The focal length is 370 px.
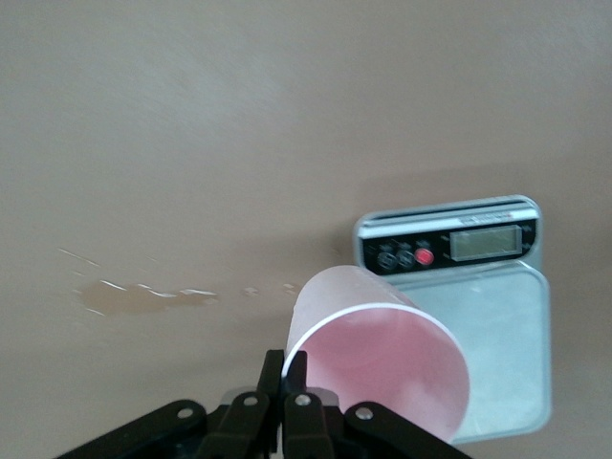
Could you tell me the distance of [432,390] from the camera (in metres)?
0.177

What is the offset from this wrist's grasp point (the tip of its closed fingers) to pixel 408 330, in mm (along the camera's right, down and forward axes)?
(69, -5, 53)

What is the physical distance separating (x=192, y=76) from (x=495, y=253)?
27.2 centimetres

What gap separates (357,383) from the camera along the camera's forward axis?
21.4 cm

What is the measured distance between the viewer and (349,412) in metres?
0.111

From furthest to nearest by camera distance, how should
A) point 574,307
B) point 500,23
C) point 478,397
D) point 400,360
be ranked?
point 574,307 → point 478,397 → point 500,23 → point 400,360

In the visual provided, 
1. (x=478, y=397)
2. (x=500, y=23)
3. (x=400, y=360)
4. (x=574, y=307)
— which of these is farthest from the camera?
(x=574, y=307)

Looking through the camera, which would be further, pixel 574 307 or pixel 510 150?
pixel 574 307

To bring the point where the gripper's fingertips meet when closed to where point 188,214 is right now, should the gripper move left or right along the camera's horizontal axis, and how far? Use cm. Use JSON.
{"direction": "left", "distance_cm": 8.6}

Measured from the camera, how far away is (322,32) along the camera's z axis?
0.274m

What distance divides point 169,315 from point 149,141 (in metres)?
0.144

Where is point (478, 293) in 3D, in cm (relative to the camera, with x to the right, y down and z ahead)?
(13.1, 4.6, 28.5)

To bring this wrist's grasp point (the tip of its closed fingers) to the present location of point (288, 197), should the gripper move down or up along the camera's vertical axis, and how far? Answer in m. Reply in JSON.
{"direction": "up", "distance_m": 0.091}

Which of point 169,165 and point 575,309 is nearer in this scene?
point 169,165

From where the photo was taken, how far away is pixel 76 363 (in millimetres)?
321

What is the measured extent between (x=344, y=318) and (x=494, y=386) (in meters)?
0.155

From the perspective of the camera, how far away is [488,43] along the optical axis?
28.0 centimetres

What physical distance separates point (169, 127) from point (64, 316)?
0.603 feet

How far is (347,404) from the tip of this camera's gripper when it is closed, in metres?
0.054

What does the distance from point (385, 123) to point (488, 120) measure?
0.082m

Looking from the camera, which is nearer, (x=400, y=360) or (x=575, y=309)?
(x=400, y=360)

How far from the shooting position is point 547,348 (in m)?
0.299

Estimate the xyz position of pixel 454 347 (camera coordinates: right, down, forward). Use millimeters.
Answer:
(63, 49, 159)

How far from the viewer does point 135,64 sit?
0.273 m

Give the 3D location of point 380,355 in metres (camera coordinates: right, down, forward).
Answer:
(0.044, 0.075, 0.227)

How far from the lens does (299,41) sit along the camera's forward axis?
0.901 feet

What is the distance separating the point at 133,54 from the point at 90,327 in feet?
0.736
